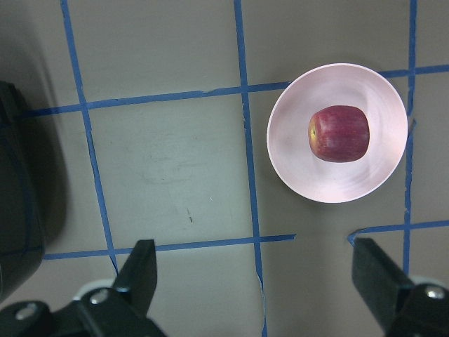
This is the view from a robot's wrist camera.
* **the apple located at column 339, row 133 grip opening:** 3.0 inches
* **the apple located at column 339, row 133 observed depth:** 16.0 inches
